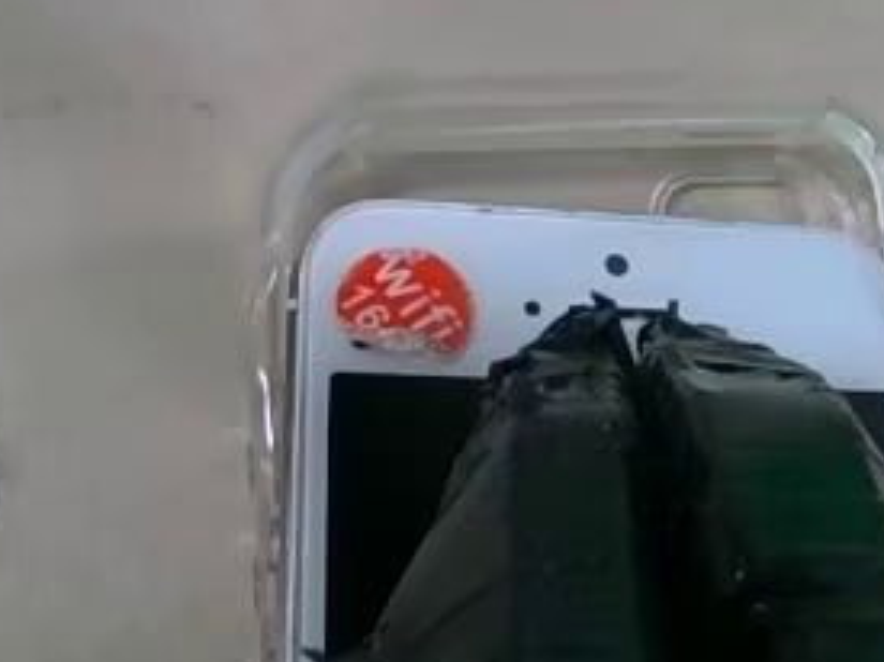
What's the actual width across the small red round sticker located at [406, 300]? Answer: 1.1 cm.
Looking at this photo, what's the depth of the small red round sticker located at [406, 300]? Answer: 10.4 cm.
